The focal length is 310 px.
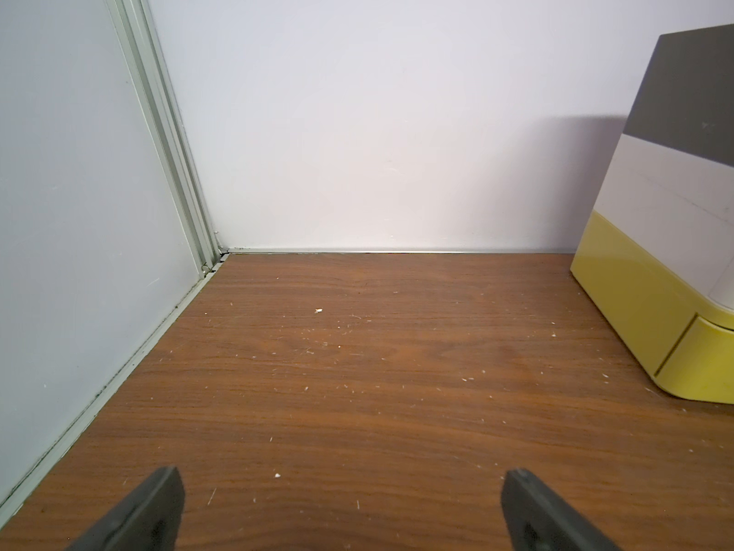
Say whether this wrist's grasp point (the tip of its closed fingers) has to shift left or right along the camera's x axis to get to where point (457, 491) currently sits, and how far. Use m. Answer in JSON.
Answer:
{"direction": "right", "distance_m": 0.062}

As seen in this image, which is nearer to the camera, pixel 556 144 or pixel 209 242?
pixel 556 144

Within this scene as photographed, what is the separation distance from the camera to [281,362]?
28.2cm

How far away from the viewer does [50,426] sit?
24.3cm

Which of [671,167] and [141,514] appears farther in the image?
[671,167]

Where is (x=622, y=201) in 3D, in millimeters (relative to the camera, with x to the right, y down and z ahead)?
(247, -66, 323)

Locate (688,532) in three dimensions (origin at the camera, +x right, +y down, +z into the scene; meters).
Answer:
(0.180, 0.135, 0.173)

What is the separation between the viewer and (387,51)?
15.07 inches

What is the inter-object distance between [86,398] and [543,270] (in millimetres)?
533

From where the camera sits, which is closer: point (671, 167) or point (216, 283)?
point (671, 167)

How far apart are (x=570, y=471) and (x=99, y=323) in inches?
16.65

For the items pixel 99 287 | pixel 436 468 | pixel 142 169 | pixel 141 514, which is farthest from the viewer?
pixel 142 169

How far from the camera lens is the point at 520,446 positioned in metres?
0.22

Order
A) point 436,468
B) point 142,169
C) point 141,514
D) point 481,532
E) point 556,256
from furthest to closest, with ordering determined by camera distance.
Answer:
point 556,256 > point 142,169 > point 436,468 > point 481,532 > point 141,514

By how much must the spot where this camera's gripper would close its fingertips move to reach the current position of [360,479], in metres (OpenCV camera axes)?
(0.001, 0.068, 0.104)

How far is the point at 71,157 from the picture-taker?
0.920 feet

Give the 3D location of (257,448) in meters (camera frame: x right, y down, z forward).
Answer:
(-0.080, 0.117, 0.211)

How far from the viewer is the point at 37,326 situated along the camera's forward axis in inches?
9.53

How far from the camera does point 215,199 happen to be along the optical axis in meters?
0.47

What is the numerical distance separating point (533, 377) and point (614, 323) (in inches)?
4.54

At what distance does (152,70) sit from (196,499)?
1.386 feet

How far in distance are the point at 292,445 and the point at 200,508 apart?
6.5 centimetres

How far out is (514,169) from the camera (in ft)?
1.44

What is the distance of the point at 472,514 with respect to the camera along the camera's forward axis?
7.01 inches

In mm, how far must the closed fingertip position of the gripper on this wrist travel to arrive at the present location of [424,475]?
132

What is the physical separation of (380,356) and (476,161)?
29.1 centimetres

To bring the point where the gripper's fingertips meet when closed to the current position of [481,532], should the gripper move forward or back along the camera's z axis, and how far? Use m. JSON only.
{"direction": "forward", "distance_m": 0.079}
